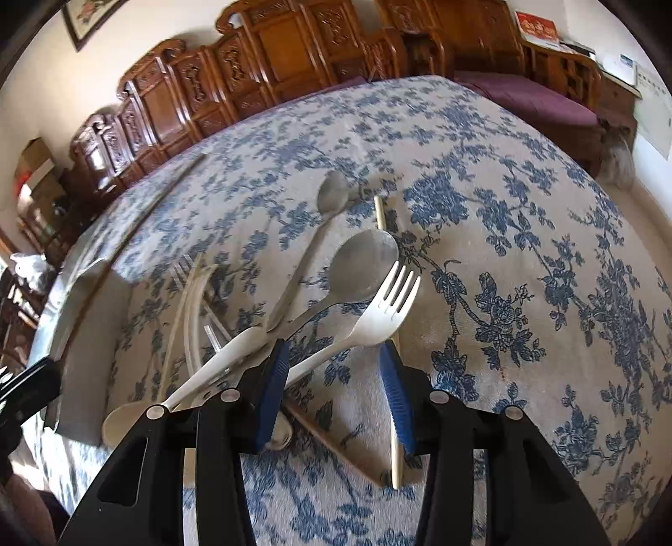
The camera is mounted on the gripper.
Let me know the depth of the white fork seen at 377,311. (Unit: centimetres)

13.7 centimetres

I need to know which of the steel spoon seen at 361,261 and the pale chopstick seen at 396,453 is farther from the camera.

the steel spoon

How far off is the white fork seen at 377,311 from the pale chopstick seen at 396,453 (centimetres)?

7.5 centimetres

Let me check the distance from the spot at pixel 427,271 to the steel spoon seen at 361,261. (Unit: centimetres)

4.1 centimetres

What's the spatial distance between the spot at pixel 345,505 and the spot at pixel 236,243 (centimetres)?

21.4 centimetres

